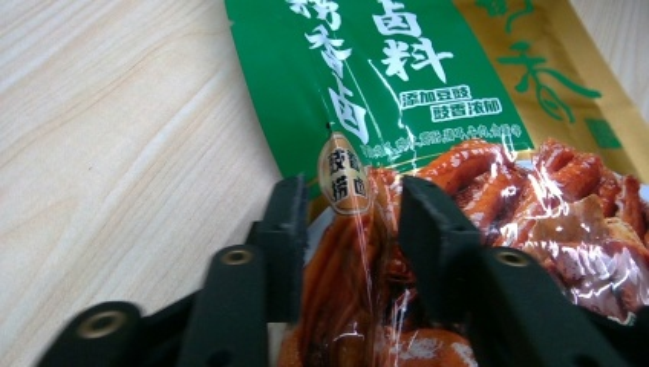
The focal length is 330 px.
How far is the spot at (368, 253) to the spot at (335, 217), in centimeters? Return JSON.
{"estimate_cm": 1.2}

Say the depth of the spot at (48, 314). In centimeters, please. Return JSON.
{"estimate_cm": 9.9}

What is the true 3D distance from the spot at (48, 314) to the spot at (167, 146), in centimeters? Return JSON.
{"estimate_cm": 6.3}

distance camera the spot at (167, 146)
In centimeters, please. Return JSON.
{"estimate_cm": 12.3}

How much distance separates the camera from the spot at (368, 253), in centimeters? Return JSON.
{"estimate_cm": 8.4}

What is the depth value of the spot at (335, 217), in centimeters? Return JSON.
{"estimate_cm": 8.7}

